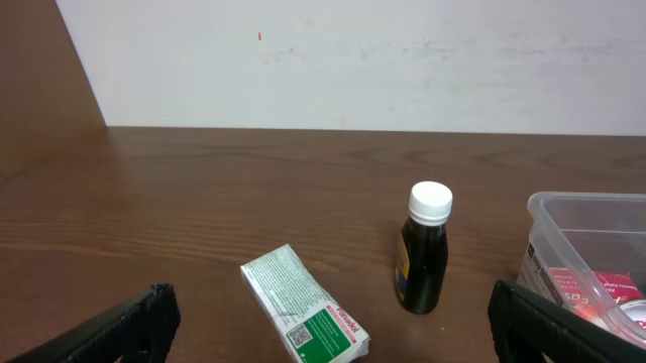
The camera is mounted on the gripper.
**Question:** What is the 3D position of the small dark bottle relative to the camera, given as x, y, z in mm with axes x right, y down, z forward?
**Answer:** (71, 49, 242)

